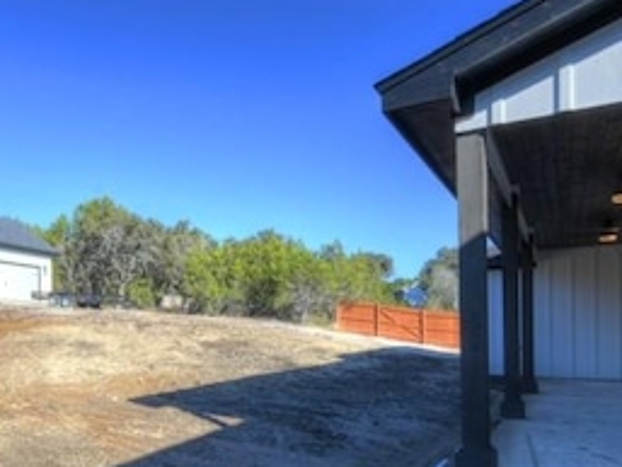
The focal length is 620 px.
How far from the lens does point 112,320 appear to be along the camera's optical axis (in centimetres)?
1408

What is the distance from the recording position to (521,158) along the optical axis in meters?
5.93

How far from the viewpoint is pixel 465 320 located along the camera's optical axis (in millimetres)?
4212

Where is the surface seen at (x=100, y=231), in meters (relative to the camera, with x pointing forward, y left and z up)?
(32.60, 11.47, 0.01)

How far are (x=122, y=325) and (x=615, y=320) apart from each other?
9501 mm

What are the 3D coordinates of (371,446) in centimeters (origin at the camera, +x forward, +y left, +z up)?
(612, -58, -217)

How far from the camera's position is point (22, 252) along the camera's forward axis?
1061 inches

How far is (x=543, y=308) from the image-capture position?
11461 mm

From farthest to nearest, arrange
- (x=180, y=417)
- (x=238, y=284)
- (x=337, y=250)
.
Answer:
(x=337, y=250) > (x=238, y=284) > (x=180, y=417)

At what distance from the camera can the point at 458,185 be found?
4.42 metres

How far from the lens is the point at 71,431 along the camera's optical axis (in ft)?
17.8

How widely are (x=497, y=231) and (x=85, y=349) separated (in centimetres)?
674

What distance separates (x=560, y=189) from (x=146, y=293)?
2801cm

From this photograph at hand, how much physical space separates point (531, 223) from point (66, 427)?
6.75 meters

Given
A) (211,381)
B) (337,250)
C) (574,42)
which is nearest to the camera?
(574,42)

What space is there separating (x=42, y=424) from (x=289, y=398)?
336cm

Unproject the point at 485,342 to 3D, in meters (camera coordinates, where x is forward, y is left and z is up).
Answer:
(4.20, -1.12, -0.75)

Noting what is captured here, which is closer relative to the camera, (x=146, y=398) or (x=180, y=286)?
(x=146, y=398)

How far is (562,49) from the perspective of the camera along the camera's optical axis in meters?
4.28

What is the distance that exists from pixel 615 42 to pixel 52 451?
494 centimetres

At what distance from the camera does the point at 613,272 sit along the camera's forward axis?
11060mm

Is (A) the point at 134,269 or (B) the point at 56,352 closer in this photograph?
(B) the point at 56,352

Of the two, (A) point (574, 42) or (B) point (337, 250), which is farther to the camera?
(B) point (337, 250)
